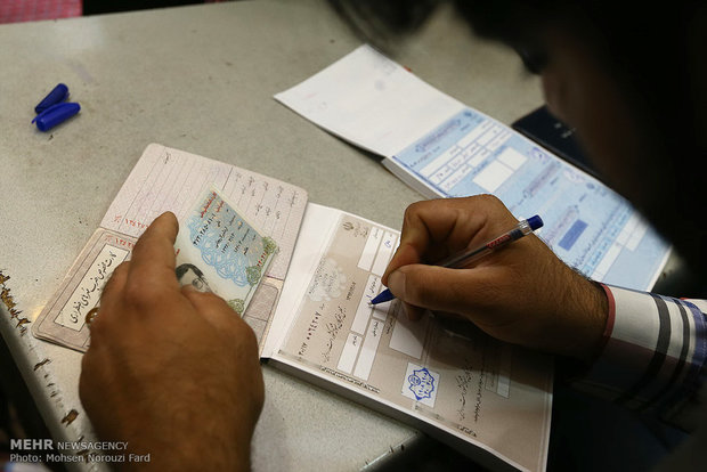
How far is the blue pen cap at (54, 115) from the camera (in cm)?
69.1
